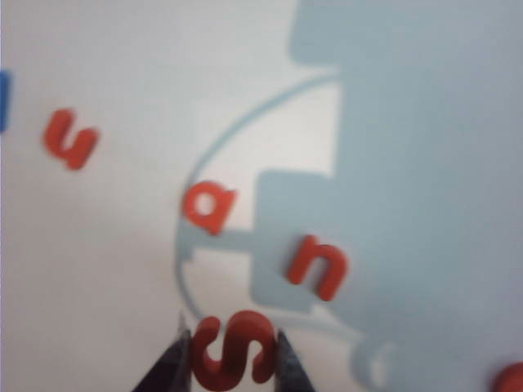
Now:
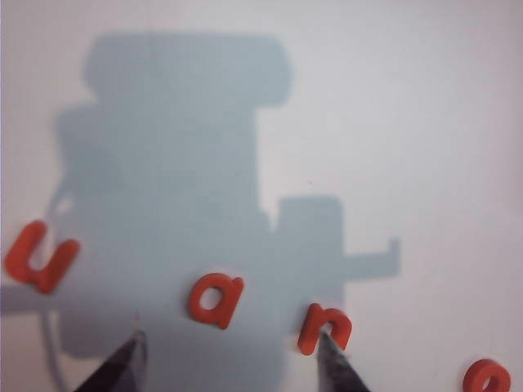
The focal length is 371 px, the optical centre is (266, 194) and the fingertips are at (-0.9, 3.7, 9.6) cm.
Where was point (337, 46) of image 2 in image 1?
out of view
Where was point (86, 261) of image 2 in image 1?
[103, 150]
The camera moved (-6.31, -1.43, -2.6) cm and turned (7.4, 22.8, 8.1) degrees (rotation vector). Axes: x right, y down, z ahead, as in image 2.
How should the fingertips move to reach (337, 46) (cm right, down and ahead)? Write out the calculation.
In image 1: out of view, so can't triangulate
Estimated depth ≈ 17.3 cm
Right of the camera = (x - centre x) * depth / focal length = (337 - 266) * 17.3 / 371 = 3.3 cm
Down from the camera = (y - centre y) * depth / focal length = (46 - 194) * 17.3 / 371 = -6.9 cm
From the fingertips = (right, down, depth) - fingertips = (3.3, -6.9, 17.3) - (-0.9, 3.7, 9.6) = (4.2, -10.6, 7.7) cm
Between the fingers? no
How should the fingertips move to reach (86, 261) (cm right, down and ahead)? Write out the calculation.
In image 1: (103, 150)
Lens distortion: small
Without the rotation = (103, 150) rotated by (-7.4, -22.8, -8.1) degrees = (-127, 236)
Disparity in x = -127 - 86 = -213 px
Pixels from centre = -127 - 266 = -393 px
Depth = (focal length * move right - pixels from centre * move ahead) / disparity = (371 * (-6.31) - (-393) * (-2.6)) / (-213) = (-2341.01 - 1021.8) / (-213) = -3362.81 / (-213) = 15.8 cm
Right of the camera = (x - centre x) * depth / focal length = (86 - 266) * 15.8 / 371 = -7.7 cm
Down from the camera = (y - centre y) * depth / focal length = (261 - 194) * 15.8 / 371 = 2.9 cm
From the fingertips = (right, down, depth) - fingertips = (-7.7, 2.9, 15.8) - (-0.9, 3.7, 9.6) = (-6.8, -0.8, 6.2) cm
Between the fingers? no
